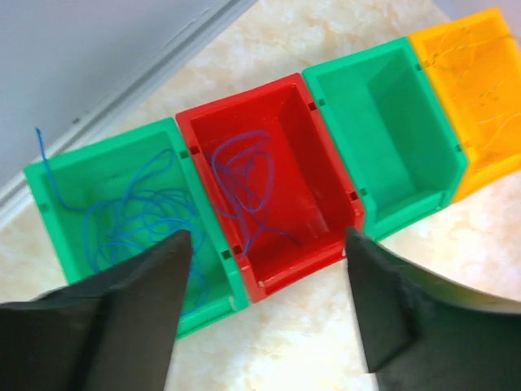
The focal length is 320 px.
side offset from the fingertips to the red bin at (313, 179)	right: 1.9 inches
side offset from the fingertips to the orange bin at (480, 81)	right: 9.9 inches
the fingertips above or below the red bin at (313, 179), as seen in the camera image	below
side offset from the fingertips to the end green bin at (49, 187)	left: 6.6 inches
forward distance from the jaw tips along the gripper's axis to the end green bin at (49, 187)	3.1 inches
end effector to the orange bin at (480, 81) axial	10.3 inches
